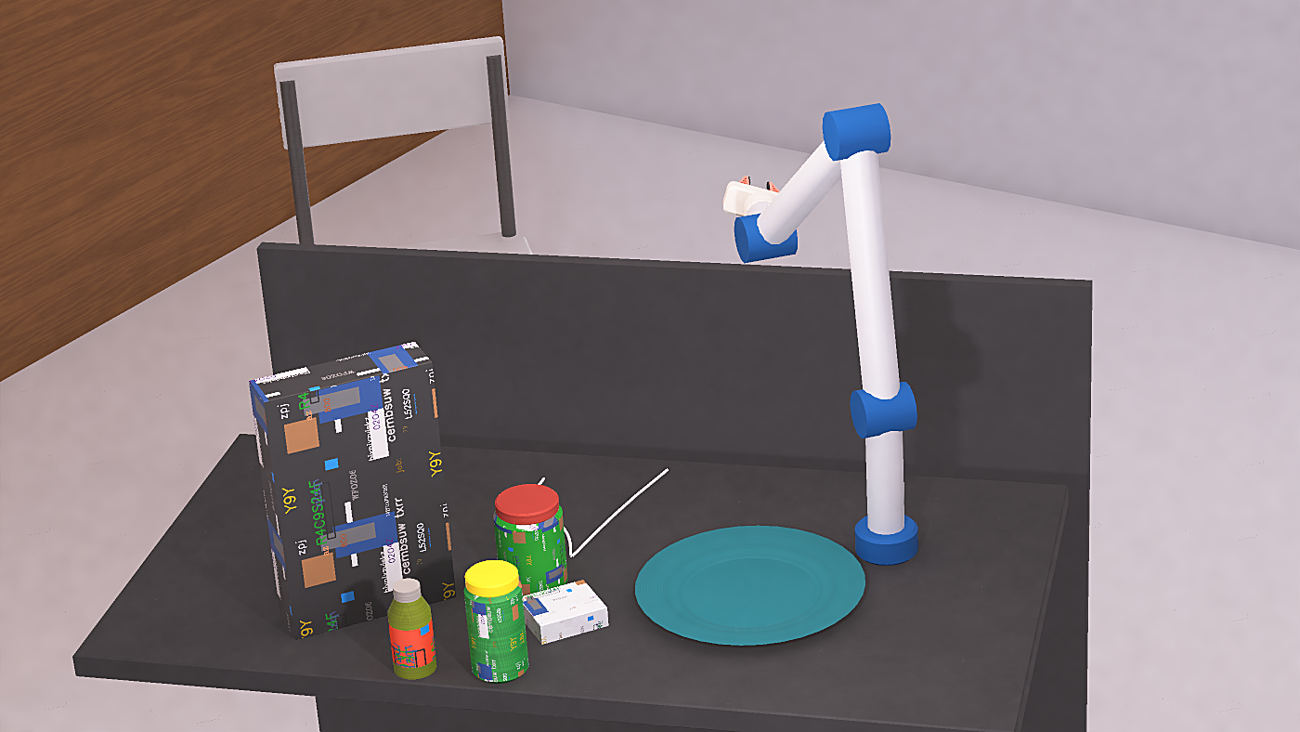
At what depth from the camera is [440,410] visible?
381.4cm

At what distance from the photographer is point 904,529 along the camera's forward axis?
3.324 metres

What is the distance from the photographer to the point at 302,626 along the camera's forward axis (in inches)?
127.81

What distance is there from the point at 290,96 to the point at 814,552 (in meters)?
2.176

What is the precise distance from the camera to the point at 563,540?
3.291m

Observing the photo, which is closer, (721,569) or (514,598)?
(514,598)

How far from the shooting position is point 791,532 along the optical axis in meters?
3.374

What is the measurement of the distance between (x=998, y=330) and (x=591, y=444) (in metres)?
0.574

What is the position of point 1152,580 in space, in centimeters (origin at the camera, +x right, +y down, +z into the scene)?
(88.7, 37.8, 506.2)

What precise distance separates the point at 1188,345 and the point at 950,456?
2.322m

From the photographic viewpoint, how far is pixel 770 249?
335.7cm

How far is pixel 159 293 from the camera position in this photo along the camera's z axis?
6391 millimetres

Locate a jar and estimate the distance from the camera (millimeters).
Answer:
(496, 621), 3104 millimeters

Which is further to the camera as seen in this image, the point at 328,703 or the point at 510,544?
the point at 328,703

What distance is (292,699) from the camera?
4.879 metres

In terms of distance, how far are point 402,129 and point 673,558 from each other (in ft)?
6.962

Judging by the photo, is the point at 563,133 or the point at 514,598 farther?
the point at 563,133

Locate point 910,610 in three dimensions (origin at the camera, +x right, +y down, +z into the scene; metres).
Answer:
(0.293, 0.276, 3.232)
